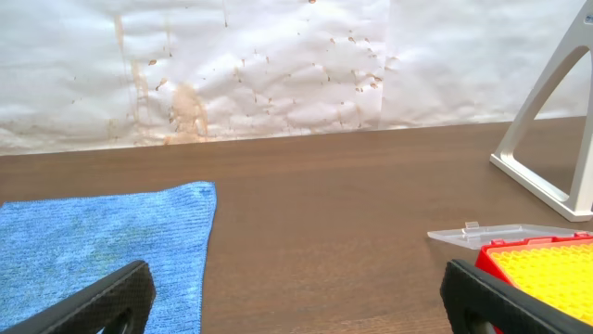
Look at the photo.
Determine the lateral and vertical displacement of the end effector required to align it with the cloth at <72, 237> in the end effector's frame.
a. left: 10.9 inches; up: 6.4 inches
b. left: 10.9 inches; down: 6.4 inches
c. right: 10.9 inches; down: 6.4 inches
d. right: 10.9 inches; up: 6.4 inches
b. left: 10.9 inches; down: 6.4 inches

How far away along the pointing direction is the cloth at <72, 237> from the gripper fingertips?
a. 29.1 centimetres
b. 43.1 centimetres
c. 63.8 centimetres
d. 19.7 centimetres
d. 19.7 centimetres

